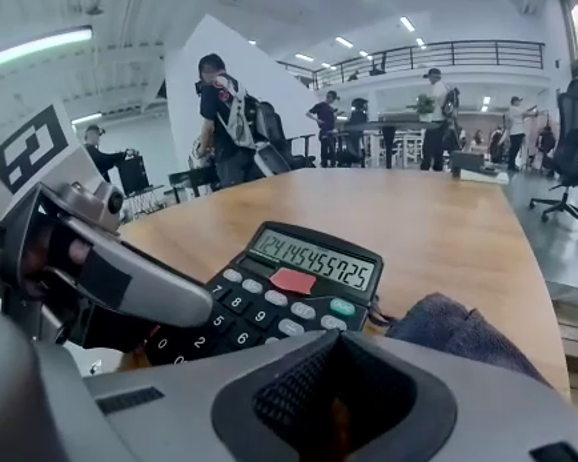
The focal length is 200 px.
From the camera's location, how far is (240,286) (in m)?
0.146

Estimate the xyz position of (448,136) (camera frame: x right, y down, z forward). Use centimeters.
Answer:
(214.6, -138.4, 208.4)

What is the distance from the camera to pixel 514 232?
0.176 metres

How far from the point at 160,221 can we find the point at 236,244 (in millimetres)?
402

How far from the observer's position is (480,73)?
9.059ft

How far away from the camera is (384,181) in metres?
0.584

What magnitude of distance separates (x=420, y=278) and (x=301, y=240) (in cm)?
11.9

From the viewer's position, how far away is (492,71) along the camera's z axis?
249.2 centimetres

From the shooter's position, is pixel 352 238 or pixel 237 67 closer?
pixel 352 238

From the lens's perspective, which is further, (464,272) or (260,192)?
(260,192)

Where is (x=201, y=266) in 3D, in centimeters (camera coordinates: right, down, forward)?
(-11.8, 4.7, 26.9)

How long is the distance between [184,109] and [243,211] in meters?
3.422

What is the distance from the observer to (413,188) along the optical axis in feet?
1.532

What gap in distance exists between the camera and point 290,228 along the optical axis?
0.580 feet

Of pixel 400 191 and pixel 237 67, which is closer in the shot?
pixel 400 191

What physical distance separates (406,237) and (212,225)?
375 millimetres

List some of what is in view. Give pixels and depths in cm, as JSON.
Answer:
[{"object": "calculator", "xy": [281, 290], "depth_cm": 13.7}, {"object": "cloth", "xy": [457, 329], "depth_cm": 6.7}]

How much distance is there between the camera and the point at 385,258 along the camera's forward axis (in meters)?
0.204
